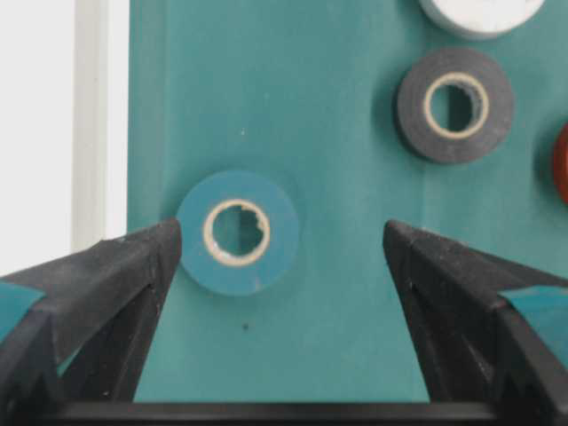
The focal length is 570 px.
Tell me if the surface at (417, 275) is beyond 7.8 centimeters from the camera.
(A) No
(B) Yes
B
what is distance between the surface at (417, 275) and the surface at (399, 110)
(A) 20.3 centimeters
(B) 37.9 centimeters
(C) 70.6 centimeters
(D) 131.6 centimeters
A
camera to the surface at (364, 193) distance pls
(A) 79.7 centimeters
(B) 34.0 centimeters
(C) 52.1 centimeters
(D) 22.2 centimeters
B
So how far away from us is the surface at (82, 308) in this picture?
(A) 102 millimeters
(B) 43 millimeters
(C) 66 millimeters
A
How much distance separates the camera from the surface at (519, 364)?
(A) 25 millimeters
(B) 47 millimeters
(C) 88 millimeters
C
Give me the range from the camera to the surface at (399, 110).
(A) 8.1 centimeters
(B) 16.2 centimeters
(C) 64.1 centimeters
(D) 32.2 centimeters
D
